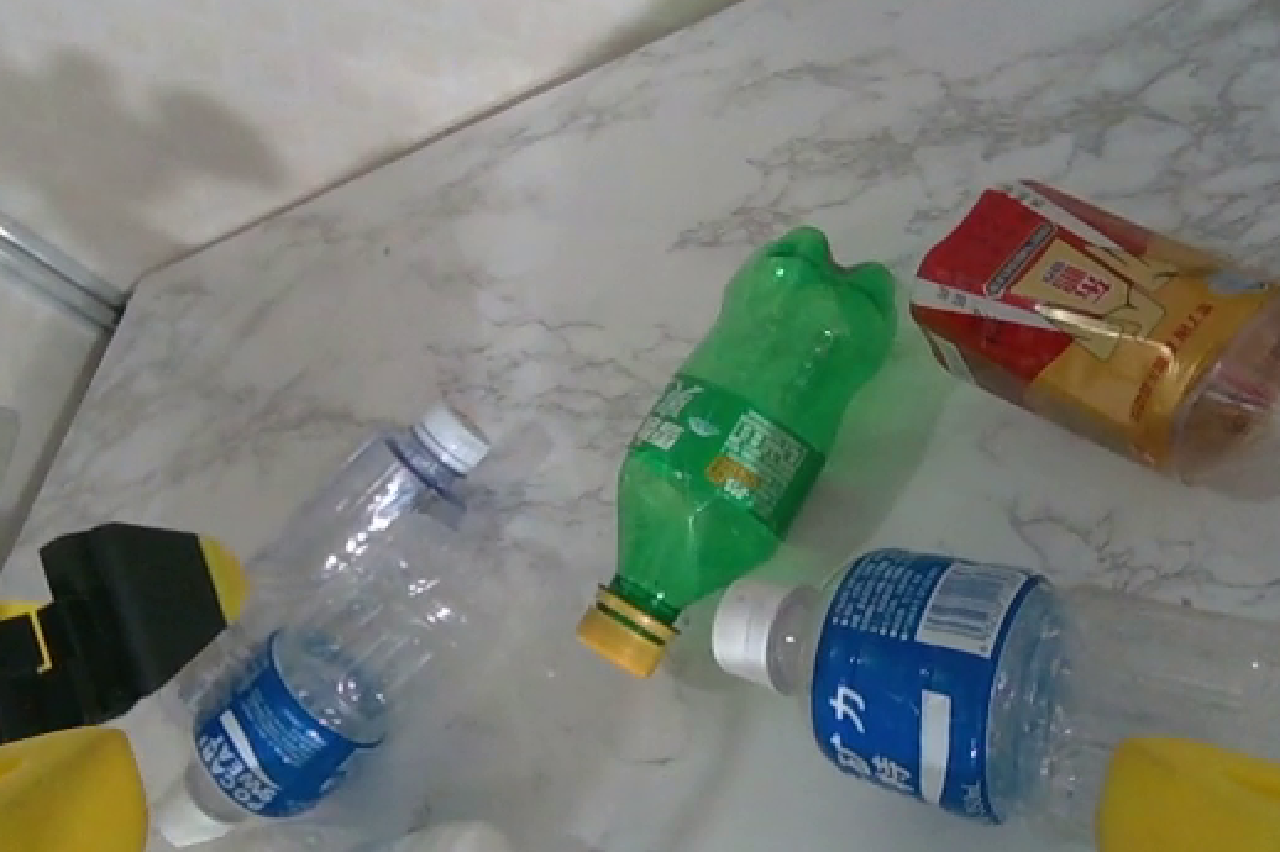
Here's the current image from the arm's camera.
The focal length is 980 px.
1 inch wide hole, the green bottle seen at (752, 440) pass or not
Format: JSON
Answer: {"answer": false}
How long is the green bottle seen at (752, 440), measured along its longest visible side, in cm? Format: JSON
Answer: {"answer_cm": 15.2}
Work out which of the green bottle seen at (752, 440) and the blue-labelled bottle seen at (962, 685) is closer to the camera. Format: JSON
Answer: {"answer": "blue-labelled bottle"}
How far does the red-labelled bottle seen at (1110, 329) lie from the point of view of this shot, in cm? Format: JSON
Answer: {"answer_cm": 25.7}
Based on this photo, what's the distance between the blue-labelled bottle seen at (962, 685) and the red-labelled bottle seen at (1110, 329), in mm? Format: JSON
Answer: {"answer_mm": 104}
